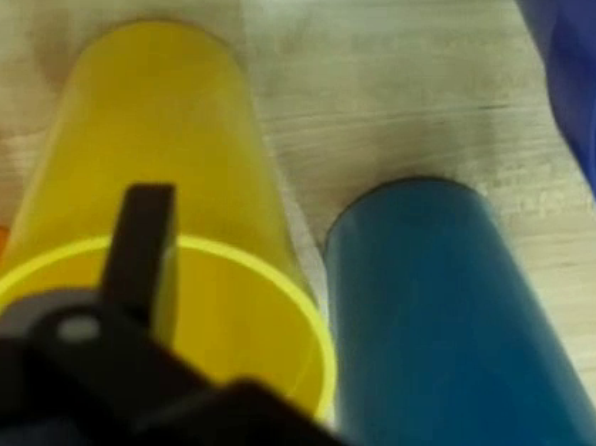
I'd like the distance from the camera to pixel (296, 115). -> 0.350 metres.
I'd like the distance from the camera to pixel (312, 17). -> 0.329 metres.
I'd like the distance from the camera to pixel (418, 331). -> 0.306 metres.
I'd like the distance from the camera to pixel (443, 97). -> 0.351 metres.
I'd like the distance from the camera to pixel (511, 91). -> 0.352 metres.
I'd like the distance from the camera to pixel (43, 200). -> 0.240 metres.
